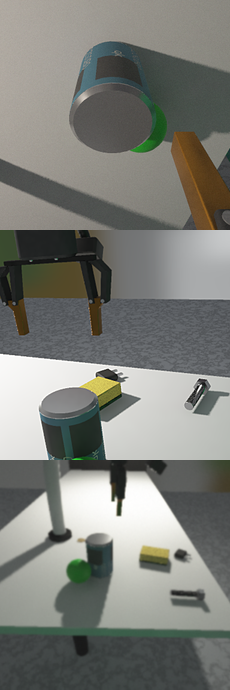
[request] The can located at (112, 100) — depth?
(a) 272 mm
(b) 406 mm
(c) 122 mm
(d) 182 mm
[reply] d
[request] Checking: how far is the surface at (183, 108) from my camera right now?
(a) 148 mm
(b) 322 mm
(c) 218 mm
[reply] b
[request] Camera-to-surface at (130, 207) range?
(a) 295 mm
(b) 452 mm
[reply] b
